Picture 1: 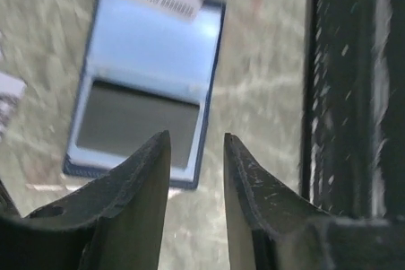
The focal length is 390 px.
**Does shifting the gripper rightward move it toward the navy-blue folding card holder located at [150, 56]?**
no

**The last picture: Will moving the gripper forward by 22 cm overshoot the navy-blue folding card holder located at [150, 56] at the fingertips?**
yes

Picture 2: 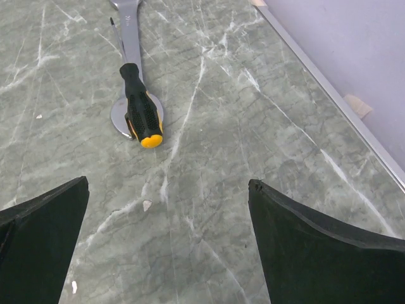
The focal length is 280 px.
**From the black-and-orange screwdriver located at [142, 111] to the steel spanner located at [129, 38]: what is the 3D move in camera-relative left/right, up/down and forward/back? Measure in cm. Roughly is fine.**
left by 2 cm / up by 9 cm / forward by 8 cm

